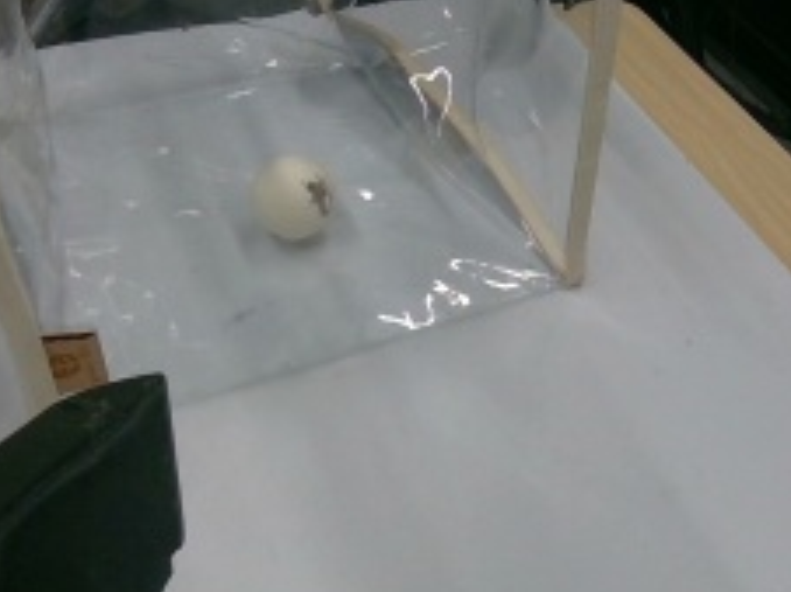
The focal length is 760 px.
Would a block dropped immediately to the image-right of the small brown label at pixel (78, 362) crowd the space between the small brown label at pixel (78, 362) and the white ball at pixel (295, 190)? yes
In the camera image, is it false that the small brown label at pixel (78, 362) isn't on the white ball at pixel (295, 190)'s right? no
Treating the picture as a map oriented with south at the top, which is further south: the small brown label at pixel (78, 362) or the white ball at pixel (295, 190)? the white ball
